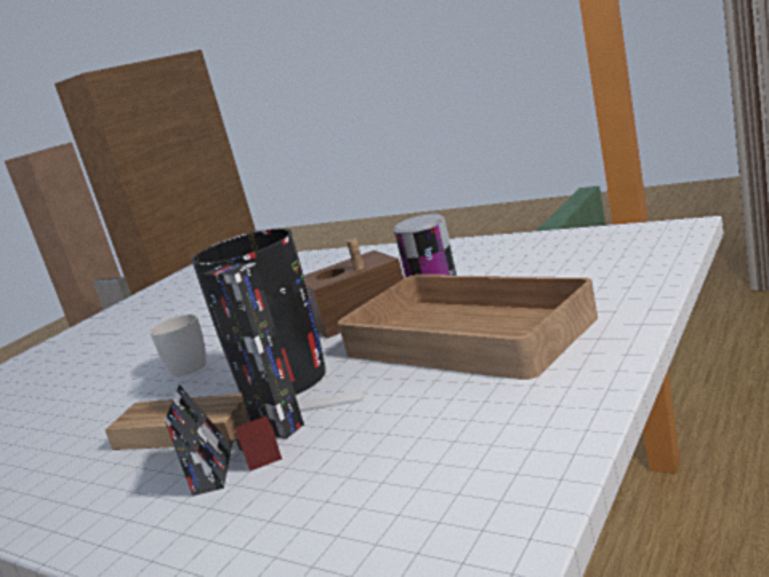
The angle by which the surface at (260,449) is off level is 90 deg.
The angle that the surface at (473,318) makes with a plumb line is 90 deg.
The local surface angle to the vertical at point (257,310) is 0 deg.
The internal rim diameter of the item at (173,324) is 65 millimeters.
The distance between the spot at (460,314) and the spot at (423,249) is 117 millimeters.
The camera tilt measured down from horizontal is 18 deg.
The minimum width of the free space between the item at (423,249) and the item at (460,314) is 9 millimeters.
